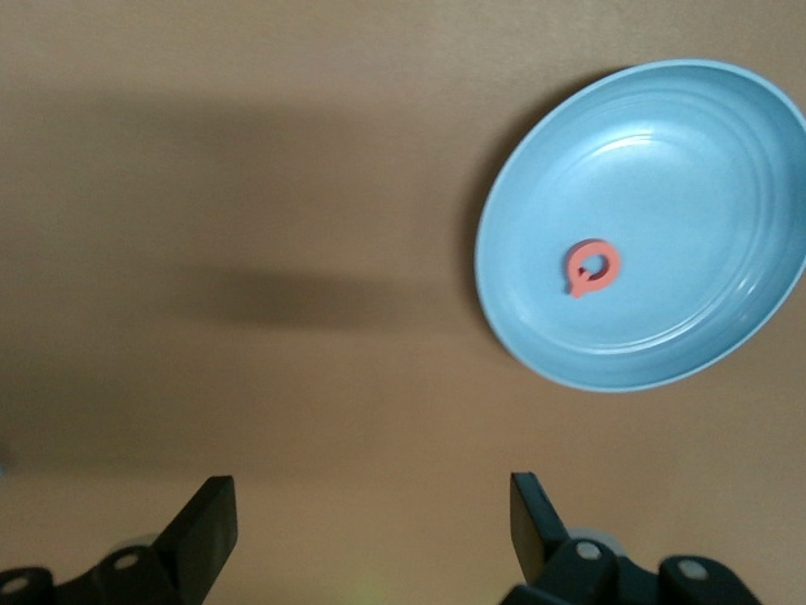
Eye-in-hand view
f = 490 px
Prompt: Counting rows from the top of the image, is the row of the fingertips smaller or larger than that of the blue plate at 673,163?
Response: larger

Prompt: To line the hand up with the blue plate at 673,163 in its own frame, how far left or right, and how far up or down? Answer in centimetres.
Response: right 16.7 cm, up 12.7 cm

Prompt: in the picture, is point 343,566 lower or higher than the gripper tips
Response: lower

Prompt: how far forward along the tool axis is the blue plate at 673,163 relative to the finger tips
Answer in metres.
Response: 0.131 m

